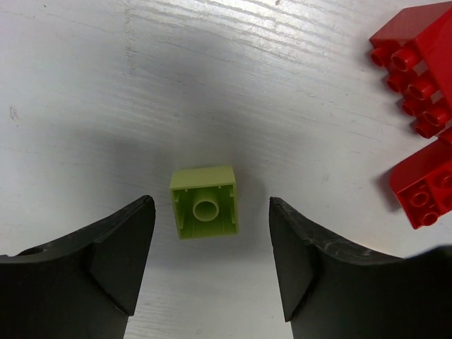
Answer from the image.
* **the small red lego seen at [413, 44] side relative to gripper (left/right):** Right.
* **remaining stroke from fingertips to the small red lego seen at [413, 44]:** 0.021 meters.
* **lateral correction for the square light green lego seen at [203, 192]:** 0.004 meters left.
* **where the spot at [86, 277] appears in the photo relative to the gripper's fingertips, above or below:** Below.
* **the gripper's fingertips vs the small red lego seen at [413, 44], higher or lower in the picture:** Lower.
